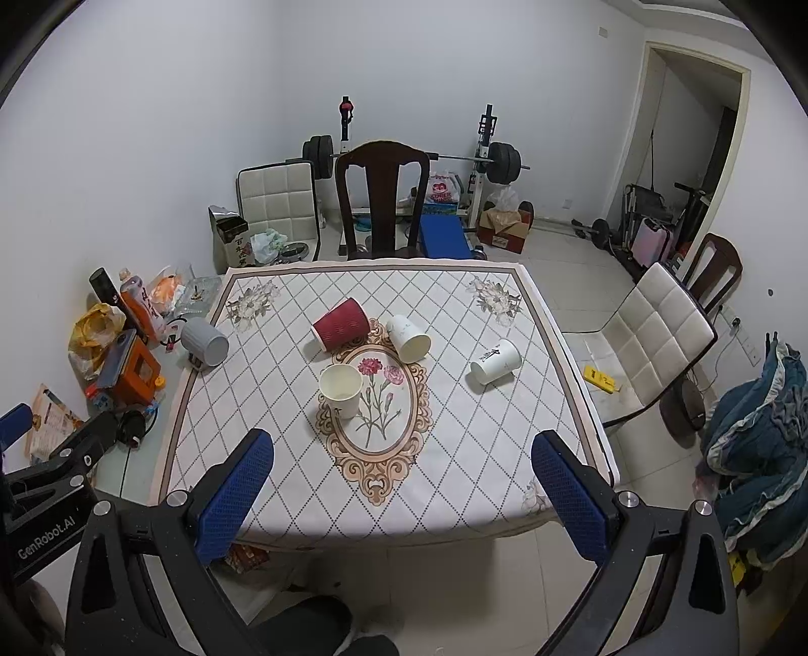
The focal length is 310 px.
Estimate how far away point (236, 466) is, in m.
0.09
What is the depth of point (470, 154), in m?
2.11
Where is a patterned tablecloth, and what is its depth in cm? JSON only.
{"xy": [283, 454], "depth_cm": 49.8}
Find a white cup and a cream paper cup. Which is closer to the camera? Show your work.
White cup: at (409, 339), depth ≈ 59.7 cm
Cream paper cup: at (341, 391), depth ≈ 50.5 cm
Depths: 50.5 < 59.7
Closer to the camera: cream paper cup
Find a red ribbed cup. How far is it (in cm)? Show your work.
Position in the image: (341, 323)
Opposite edges: (319, 343), (365, 313)
Size in the image = √((365 - 319)² + (343 - 313)²) = 55 px
Actual size ≈ 11.2 cm
Depth = focal length × actual size / size in the image = 310 × 11.2 / 55 = 63.1 cm
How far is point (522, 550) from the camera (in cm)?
92.0
